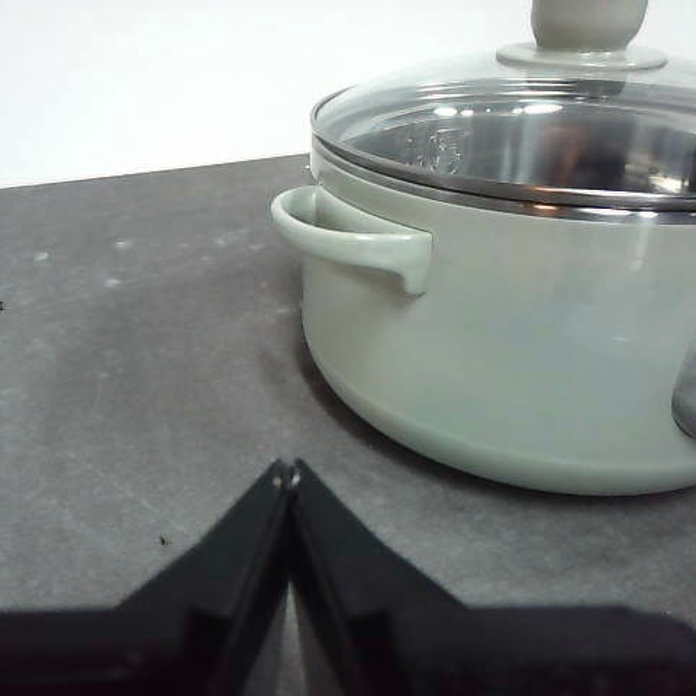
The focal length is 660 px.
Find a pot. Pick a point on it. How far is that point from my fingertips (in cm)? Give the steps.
Where the fingertips would meet: pixel (287, 481), depth ≈ 13.3 cm
Pot: pixel (516, 225), depth ≈ 22.1 cm
Forward = object depth - fingertip depth = 22.1 - 13.3 = 8.8 cm
Right of the fingertips ≈ 7.7 cm
Down from the fingertips ≈ -6.8 cm
Total distance = √(forward² + right² + down²) = √(8.8² + 7.7² + (-6.8)²) = 13.5 cm
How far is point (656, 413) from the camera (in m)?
0.243
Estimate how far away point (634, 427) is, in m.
0.247
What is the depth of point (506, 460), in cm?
26.8
